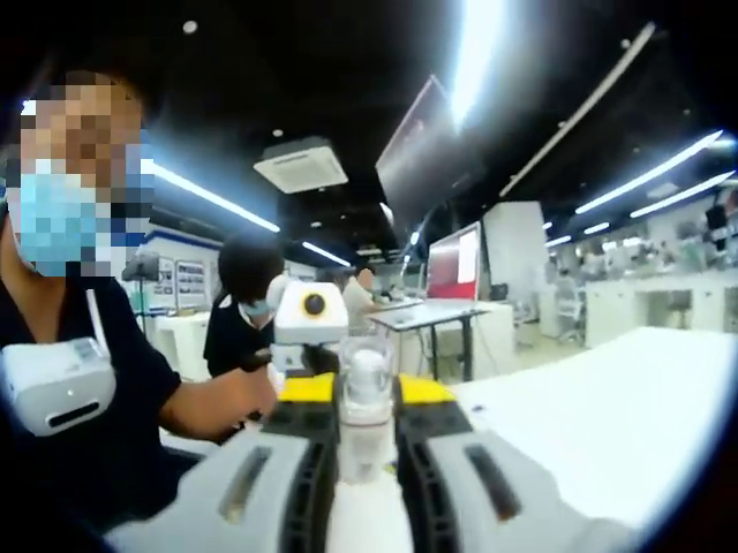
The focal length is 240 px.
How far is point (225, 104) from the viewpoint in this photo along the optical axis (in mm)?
1498

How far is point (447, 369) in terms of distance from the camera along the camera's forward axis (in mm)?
2280

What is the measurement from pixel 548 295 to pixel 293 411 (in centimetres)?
391.1

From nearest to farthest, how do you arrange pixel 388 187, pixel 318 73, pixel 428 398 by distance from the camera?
pixel 428 398, pixel 388 187, pixel 318 73

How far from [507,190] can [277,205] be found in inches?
170.33

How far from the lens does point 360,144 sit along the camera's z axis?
257.0 centimetres

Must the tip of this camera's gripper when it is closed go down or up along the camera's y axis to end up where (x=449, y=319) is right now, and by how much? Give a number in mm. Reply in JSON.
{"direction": "down", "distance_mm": 72}

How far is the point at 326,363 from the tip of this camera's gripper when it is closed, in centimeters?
10.7

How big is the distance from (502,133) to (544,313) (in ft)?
8.76

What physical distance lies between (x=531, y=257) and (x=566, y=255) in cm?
124.1

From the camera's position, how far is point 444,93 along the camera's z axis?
0.53 m

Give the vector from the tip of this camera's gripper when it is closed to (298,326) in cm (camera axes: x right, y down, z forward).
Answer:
(-8.0, -0.2, 10.0)

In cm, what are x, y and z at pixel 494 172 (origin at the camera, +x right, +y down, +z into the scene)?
(205.8, -163.8, 332.4)

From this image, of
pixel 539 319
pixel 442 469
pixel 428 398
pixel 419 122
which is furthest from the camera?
pixel 539 319

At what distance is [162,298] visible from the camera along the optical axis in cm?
360.9

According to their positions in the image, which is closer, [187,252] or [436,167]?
[436,167]

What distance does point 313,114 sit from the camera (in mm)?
1942

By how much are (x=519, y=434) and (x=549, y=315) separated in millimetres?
3592

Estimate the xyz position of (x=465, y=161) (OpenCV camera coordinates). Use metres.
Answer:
(0.263, -0.300, 0.569)

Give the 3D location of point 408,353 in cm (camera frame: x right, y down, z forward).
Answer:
(31.5, 62.6, 178.5)

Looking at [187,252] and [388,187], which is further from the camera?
[187,252]

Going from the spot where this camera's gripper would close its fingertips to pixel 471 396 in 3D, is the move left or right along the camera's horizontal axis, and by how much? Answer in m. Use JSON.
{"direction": "right", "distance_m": 0.219}

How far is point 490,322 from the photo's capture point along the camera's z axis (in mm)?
1843

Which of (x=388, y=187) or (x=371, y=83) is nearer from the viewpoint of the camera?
(x=388, y=187)

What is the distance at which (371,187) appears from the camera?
374.5cm

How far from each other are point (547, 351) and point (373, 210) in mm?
3962

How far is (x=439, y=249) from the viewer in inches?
35.28
